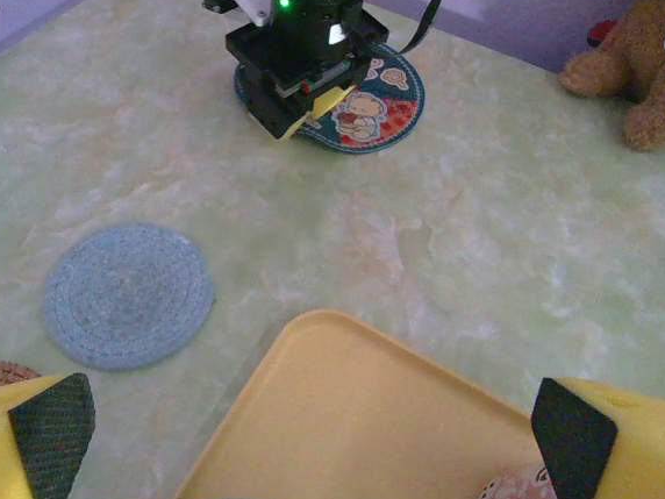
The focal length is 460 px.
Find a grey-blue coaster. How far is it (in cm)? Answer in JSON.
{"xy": [128, 294], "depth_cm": 30.0}
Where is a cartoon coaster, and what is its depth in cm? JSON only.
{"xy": [381, 111], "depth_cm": 42.2}
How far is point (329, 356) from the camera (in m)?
0.29
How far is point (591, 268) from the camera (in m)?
0.35
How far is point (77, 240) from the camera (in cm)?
32.5
